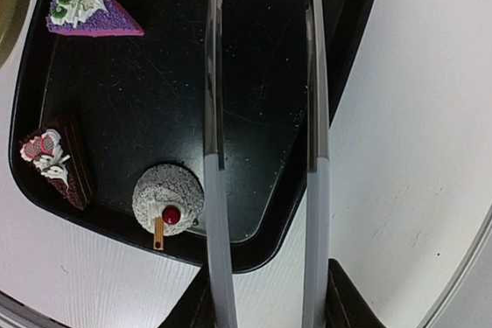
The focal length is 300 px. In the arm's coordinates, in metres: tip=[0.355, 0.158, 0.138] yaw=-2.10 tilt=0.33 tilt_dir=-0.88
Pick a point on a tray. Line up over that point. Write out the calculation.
Tray: pixel (134, 90)
Spot straight below the gripper: (249, 163)
Error right in the image ≈ -0.086 m
Error up in the image ≈ 0.061 m
Image right, in the arm's axes = (cos(yaw), sin(yaw)) = (cos(-2.10), sin(-2.10)) = (-0.505, -0.863)
Image up, in the arm's axes = (-sin(yaw), cos(yaw)) = (0.863, -0.505)
Move = error right * image right + error up * image up = -0.086 * (-0.505, -0.863) + 0.061 * (0.863, -0.505) = (0.096, 0.043) m
New position = tip + move = (0.355, 0.158) + (0.096, 0.043) = (0.451, 0.201) m
Length of the move = sqrt(0.096^2 + 0.043^2) = 0.105 m
Lined up before moving (within 0.02 m)? 0.105 >= 0.02, so no
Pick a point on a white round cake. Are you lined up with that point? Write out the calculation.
White round cake: pixel (167, 184)
Spot straight below the gripper: (249, 163)
Error right in the image ≈ -0.060 m
Error up in the image ≈ -0.007 m
Image right, in the arm's axes = (cos(yaw), sin(yaw)) = (cos(-2.10), sin(-2.10)) = (-0.505, -0.863)
Image up, in the arm's axes = (-sin(yaw), cos(yaw)) = (0.863, -0.505)
Move = error right * image right + error up * image up = -0.060 * (-0.505, -0.863) + (-0.007) * (0.863, -0.505) = (0.024, 0.055) m
New position = tip + move = (0.355, 0.158) + (0.024, 0.055) = (0.379, 0.213) m
Length of the move = sqrt(0.024^2 + 0.055^2) = 0.060 m
Lined up (within 0.02 m)? 0.060 >= 0.02, so no
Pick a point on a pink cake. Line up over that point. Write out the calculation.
Pink cake: pixel (83, 10)
Spot straight below the gripper: (249, 163)
Error right in the image ≈ -0.110 m
Error up in the image ≈ 0.116 m
Image right, in the arm's axes = (cos(yaw), sin(yaw)) = (cos(-2.10), sin(-2.10)) = (-0.505, -0.863)
Image up, in the arm's axes = (-sin(yaw), cos(yaw)) = (0.863, -0.505)
Move = error right * image right + error up * image up = -0.110 * (-0.505, -0.863) + 0.116 * (0.863, -0.505) = (0.156, 0.036) m
New position = tip + move = (0.355, 0.158) + (0.156, 0.036) = (0.511, 0.194) m
Length of the move = sqrt(0.156^2 + 0.036^2) = 0.160 m
Lined up before moving (within 0.02 m)? 0.160 >= 0.02, so no
